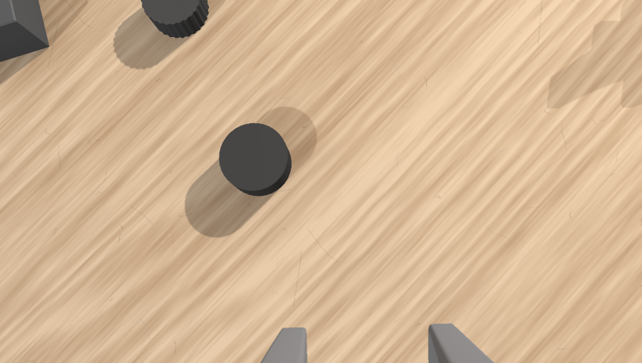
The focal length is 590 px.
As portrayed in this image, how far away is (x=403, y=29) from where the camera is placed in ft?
1.150

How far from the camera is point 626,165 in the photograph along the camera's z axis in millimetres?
331

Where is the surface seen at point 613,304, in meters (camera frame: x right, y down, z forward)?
(0.159, 0.067, 0.319)

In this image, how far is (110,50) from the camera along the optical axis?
35.8 centimetres

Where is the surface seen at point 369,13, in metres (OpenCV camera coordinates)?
(0.029, -0.101, 0.353)

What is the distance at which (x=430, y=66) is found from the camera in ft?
1.135

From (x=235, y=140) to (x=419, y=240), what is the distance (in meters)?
0.116

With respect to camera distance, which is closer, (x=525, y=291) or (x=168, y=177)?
(x=525, y=291)

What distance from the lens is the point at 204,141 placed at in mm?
345

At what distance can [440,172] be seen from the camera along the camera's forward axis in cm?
33.5

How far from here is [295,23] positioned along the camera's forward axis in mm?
354

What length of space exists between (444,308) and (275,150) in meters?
0.127

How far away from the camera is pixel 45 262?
338 mm

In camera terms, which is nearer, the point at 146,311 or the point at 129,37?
the point at 146,311

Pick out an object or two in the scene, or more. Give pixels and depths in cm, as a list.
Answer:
- cap (255, 159): 32.0 cm

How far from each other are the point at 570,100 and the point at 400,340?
0.550 ft

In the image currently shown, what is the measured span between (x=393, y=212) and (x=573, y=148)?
4.28 inches

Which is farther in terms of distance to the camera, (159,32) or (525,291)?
(159,32)
